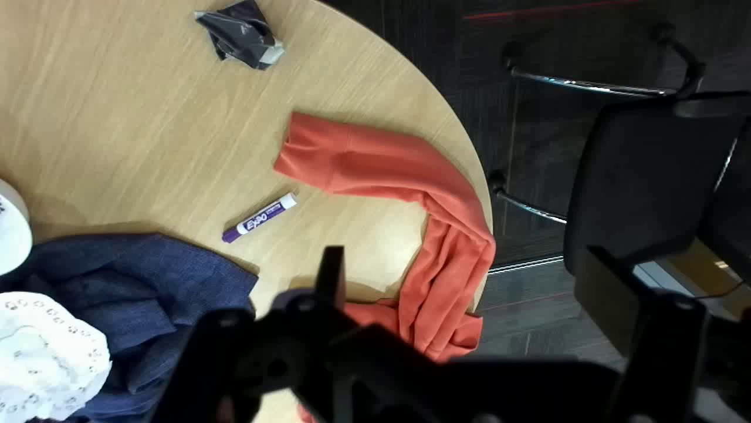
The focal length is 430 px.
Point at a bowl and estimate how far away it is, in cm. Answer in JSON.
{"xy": [12, 235], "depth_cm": 49.9}
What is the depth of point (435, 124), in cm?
58.8
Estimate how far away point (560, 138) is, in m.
1.647
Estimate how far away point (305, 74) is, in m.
0.520
